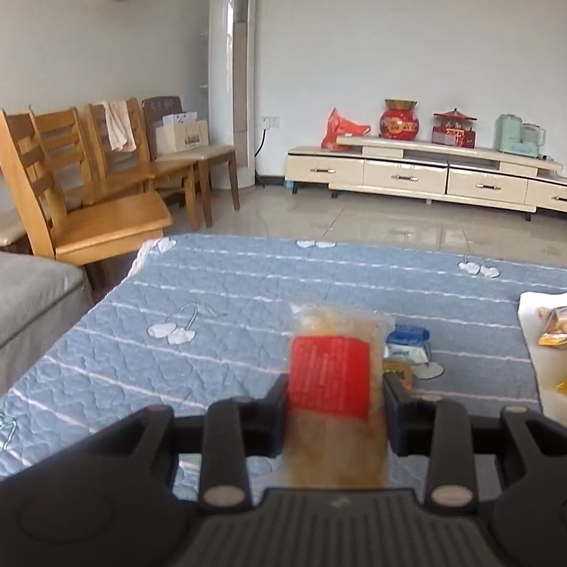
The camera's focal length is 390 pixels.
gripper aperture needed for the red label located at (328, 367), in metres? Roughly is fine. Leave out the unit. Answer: 0.03
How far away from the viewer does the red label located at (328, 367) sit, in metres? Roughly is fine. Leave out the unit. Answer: 0.14
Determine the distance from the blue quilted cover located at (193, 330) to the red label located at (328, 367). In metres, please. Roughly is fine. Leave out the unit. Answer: 0.36
